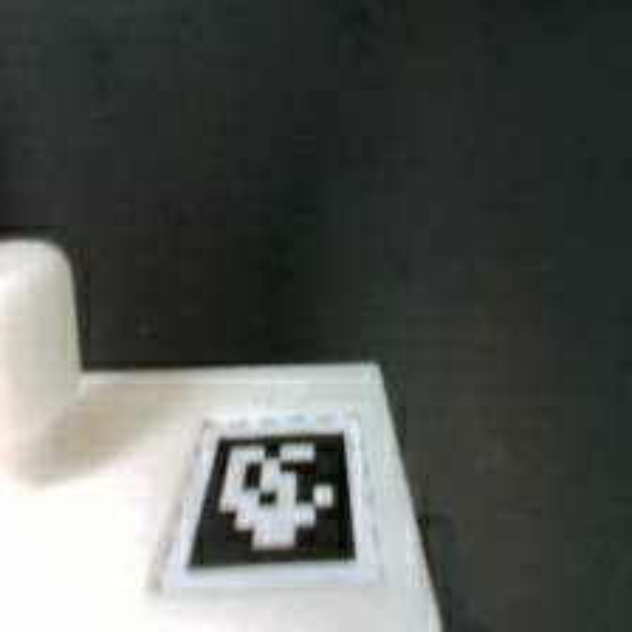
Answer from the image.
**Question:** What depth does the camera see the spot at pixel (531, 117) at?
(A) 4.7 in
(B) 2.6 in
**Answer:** A

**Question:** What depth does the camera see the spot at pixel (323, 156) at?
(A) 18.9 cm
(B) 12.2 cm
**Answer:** B

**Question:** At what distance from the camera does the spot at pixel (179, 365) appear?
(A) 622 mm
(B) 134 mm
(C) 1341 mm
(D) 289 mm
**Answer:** B

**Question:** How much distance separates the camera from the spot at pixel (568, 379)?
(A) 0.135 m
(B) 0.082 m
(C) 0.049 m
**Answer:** A

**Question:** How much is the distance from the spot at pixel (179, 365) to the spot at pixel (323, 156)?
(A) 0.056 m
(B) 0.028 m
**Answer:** A

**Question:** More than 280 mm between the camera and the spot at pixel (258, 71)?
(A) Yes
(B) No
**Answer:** B

